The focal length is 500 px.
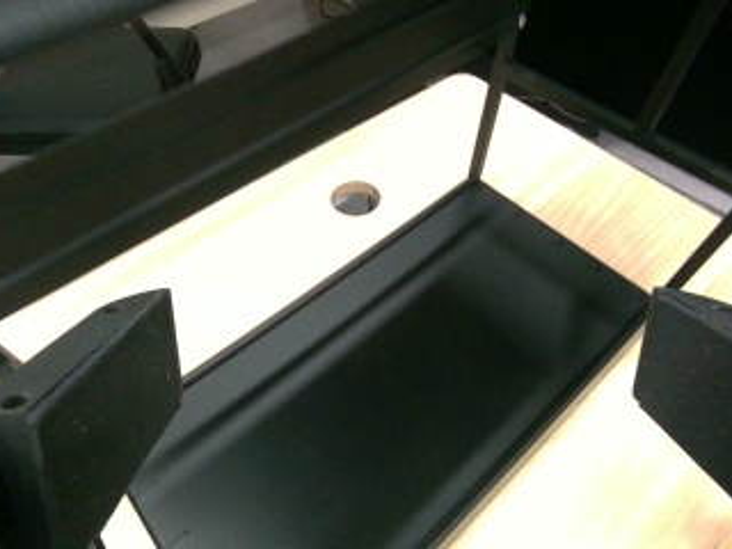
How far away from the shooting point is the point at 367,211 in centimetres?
53.4

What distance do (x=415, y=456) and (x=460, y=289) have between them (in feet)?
0.531

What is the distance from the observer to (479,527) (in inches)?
14.31

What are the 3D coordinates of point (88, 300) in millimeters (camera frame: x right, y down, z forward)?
(-261, 25, 459)

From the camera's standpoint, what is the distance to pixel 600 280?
1.589 ft

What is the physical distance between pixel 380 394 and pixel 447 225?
19.6 centimetres

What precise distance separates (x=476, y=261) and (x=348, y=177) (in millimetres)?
175

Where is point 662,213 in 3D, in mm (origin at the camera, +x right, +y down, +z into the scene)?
(323, -66, 545)

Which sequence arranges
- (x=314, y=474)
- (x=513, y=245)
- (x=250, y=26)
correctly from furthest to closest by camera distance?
(x=250, y=26) → (x=513, y=245) → (x=314, y=474)

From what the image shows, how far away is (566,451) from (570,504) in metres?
0.039

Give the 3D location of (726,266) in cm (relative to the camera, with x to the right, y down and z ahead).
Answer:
(35.6, -0.8, 49.3)

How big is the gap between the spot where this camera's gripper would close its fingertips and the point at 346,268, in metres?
0.366

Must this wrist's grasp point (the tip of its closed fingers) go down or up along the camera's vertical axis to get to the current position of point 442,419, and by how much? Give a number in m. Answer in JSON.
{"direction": "down", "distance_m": 0.110}

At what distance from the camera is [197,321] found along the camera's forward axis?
45.1 cm

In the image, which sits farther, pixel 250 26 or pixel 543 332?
pixel 250 26

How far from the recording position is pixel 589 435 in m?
0.404

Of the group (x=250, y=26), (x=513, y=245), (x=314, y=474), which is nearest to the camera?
(x=314, y=474)

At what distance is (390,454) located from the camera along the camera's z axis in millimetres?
384

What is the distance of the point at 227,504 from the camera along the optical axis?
36.0 cm

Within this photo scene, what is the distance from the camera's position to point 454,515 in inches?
14.23

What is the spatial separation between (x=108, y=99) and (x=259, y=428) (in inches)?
38.67

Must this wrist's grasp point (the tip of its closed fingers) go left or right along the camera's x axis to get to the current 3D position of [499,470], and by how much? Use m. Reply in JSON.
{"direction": "right", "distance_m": 0.095}

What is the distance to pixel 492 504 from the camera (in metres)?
0.373

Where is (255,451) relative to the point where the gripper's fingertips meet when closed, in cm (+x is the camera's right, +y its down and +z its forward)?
(-9.3, 13.0, 26.8)

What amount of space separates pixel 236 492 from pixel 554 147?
1.661 ft

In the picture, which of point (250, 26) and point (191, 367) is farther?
point (250, 26)

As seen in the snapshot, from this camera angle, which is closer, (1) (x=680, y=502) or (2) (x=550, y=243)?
(1) (x=680, y=502)
